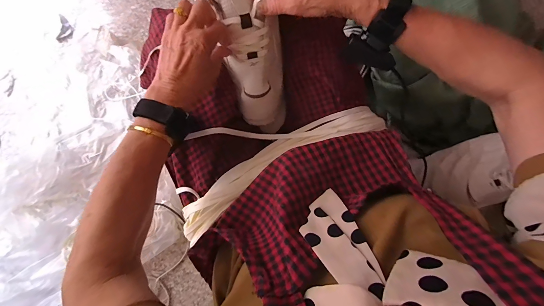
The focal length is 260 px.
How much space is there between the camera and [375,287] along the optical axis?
19.6 centimetres

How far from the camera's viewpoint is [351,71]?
16.98 inches

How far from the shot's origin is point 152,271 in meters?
0.70

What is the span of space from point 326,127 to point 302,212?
0.18 metres

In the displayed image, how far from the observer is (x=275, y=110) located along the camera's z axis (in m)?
0.46

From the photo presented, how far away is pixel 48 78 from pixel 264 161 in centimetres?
90.8

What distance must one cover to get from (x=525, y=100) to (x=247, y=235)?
317 millimetres

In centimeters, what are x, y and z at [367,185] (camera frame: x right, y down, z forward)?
(11.7, 4.0, 32.2)

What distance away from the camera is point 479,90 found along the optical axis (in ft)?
0.97

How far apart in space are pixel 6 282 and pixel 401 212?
0.95m

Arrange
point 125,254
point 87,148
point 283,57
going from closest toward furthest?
point 125,254, point 283,57, point 87,148

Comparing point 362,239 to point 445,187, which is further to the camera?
point 445,187

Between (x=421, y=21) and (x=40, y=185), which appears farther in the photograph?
(x=40, y=185)

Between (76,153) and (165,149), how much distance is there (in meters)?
0.65

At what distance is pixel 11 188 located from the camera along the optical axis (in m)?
0.70

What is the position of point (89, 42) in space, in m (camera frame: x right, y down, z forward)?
(-0.615, -0.371, 0.887)

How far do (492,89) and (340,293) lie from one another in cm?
26.9

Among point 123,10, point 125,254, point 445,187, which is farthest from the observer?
point 123,10

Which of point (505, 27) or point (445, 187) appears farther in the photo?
point (505, 27)

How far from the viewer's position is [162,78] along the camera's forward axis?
0.33 meters

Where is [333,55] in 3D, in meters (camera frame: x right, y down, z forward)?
(0.098, -0.155, 0.417)

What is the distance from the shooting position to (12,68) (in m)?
0.92

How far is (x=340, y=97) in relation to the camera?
0.42m
